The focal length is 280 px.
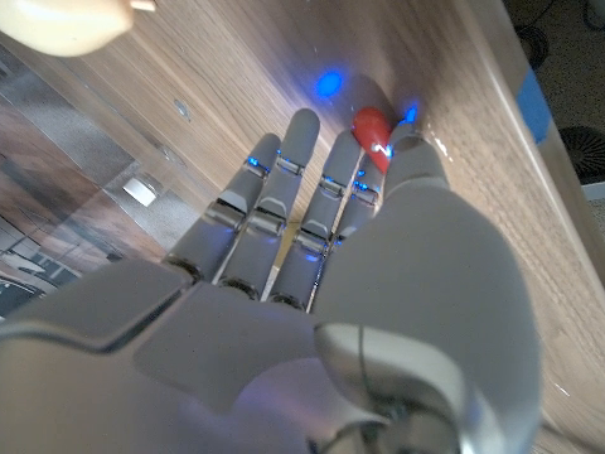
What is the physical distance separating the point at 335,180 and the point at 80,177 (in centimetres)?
72.2

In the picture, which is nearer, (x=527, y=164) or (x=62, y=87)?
(x=527, y=164)

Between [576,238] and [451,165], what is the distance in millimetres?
67

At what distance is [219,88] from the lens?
224 millimetres

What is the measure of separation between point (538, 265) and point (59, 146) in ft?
2.737

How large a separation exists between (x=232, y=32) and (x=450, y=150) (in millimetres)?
137

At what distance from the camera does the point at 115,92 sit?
398mm

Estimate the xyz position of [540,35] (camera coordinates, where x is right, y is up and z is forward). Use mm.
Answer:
(639, 475, 691)

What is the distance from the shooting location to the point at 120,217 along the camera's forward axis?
679 millimetres

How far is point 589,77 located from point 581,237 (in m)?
0.952

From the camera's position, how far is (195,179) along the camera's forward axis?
48.3cm

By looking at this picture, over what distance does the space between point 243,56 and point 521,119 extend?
0.153 m

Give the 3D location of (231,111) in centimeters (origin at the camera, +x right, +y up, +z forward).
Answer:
(-5.7, 8.7, 23.9)

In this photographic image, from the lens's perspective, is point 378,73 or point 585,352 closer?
point 378,73

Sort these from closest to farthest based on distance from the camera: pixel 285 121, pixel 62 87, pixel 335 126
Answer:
1. pixel 335 126
2. pixel 285 121
3. pixel 62 87

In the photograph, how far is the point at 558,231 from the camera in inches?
4.83

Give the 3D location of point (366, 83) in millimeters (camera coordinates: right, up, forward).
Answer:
(32, 64, 134)

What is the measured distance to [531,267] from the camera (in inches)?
5.94

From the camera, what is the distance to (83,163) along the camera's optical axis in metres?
0.664

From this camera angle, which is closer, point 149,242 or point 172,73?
point 172,73

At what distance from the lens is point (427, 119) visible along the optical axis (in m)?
0.126

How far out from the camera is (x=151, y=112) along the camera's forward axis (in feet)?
1.196

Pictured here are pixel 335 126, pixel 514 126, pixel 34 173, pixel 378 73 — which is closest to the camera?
pixel 514 126
